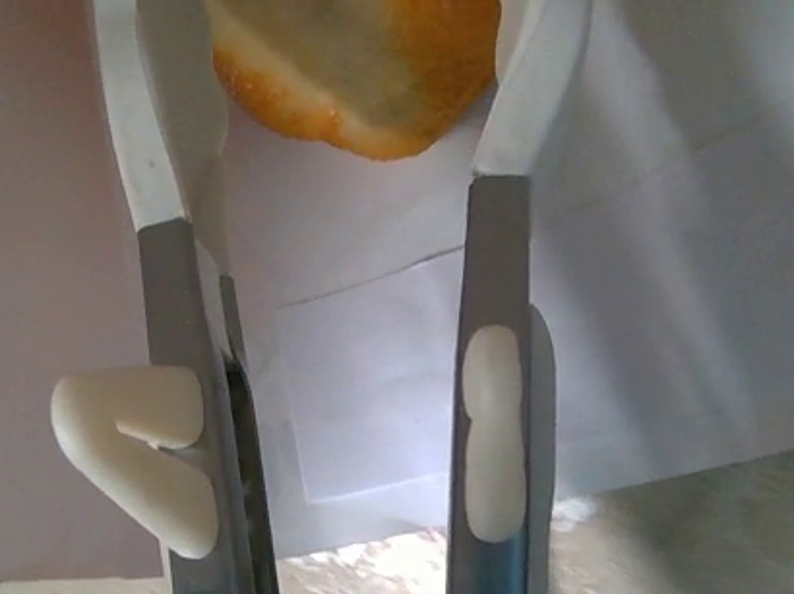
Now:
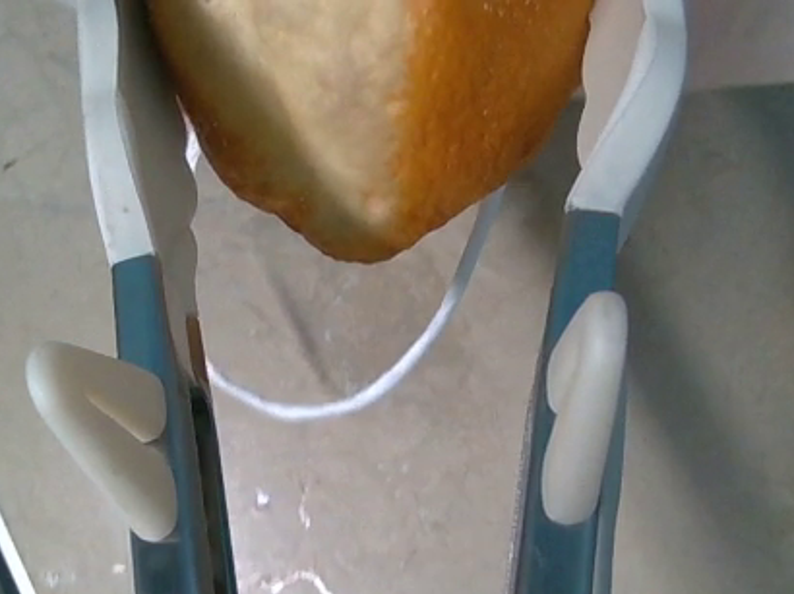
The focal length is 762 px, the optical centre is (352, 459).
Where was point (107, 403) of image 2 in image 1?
moved
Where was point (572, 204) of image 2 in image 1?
moved
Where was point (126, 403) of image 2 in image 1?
moved
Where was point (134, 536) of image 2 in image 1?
moved
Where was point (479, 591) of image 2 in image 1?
out of view
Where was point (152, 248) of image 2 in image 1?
moved
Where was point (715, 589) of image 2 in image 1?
out of view
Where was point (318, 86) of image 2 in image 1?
out of view
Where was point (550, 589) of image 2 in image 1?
on the gripper
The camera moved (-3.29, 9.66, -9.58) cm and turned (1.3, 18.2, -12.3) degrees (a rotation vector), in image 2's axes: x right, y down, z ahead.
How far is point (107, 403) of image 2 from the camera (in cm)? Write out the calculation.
Same point in image 1: it moved, so can't triangulate
Depth ~ 8.4 cm
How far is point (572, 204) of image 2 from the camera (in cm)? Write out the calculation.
Same point in image 1: it moved, so can't triangulate
Depth ~ 9.1 cm
